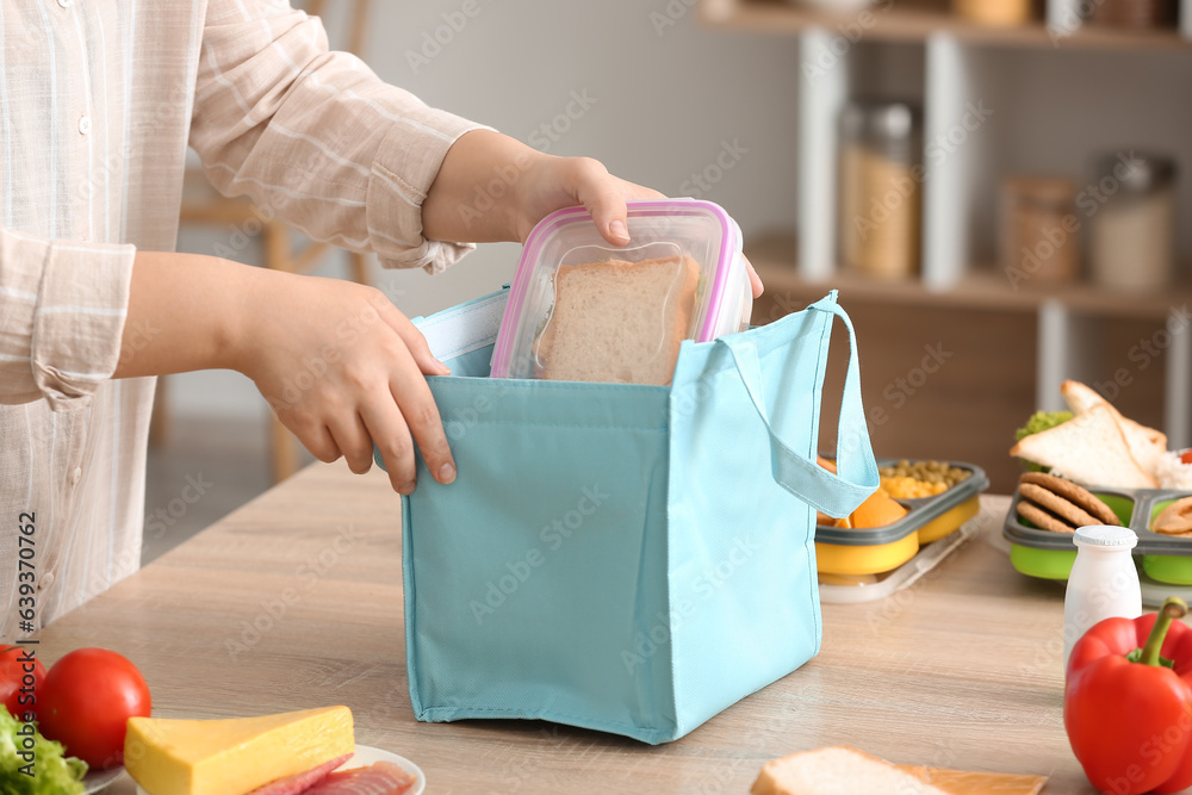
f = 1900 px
Which object, the container pink lid at 645,244 or the glass jar at 880,188, has more distance to the camera? the glass jar
dist the container pink lid at 645,244 to the sandwich in container at 622,294? [millimetres] ~39 mm
Depth reading at the sandwich in container? [millimetres] ~1127 mm
I want to know how far the white yogurt bottle is from the camera. [millimetres] ~1099 mm
So is the light blue lunch bag further from the camera than 600 mm, would you say? yes
Is the sliced bread at 619,321 at less than 700 mm from the camera? no
So how far is the white yogurt bottle at 1100,582 from the sliced bread at 619,321? [millimetres] ~317 mm
Looking at this photo, what's the depth of the spot at 463,477? [millimetres] ~1071 mm
